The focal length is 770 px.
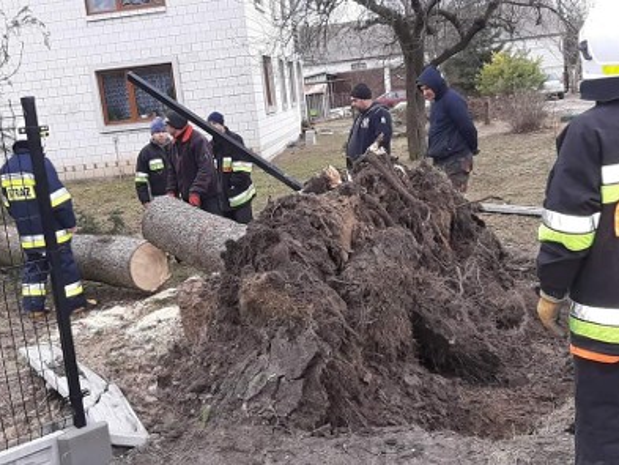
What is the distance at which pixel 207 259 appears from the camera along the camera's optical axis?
20.6 ft

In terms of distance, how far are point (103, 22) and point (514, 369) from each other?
47.7ft

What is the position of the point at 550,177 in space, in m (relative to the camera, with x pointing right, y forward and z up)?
(0.74, 2.38, 0.17)

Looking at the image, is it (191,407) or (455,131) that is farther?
(455,131)

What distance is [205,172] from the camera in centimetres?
750

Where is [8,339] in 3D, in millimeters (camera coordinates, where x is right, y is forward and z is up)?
(-2329, 5955, -829)

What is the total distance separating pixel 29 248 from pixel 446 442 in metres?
3.42

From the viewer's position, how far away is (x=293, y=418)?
11.2 ft

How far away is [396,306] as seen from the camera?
4.09m

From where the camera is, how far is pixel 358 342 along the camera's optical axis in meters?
3.82

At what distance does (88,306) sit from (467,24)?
35.7ft

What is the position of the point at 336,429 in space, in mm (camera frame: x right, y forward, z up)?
(119, 3431, -875)

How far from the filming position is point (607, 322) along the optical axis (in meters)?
2.40

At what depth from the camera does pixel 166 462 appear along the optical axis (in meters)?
3.33

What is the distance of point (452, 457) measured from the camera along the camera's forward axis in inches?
121

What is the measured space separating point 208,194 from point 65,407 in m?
3.68

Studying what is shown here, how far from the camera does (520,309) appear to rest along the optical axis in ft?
15.9

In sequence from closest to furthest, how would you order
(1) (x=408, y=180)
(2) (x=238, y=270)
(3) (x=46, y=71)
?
(2) (x=238, y=270) < (1) (x=408, y=180) < (3) (x=46, y=71)

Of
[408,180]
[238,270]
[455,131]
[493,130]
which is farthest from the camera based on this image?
[493,130]

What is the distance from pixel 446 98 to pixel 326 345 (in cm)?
454

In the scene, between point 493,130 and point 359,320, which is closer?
point 359,320

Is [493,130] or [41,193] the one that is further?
[493,130]

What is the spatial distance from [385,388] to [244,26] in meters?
14.1
